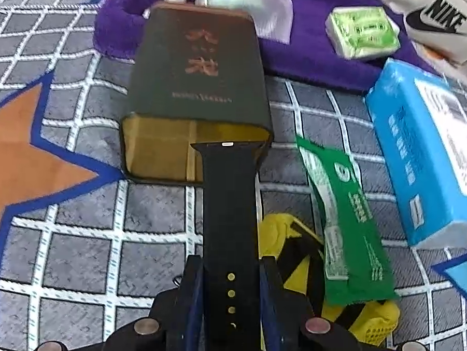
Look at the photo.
**Is the white bag at <449, 12> less or more of a hazard to an arm working on the right side of the view than to one on the left? Format: JSON**
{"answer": "more"}

**If this photo were printed on thin paper, held up to a light and viewed from the back, on which side would the white bag at <449, 12> be: right or left? Format: JSON**
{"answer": "left"}

**Which way, left or right, should you tell someone standing in front of the camera and facing it to turn so the purple towel at <311, 59> is straight ahead? Format: JSON**
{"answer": "left"}

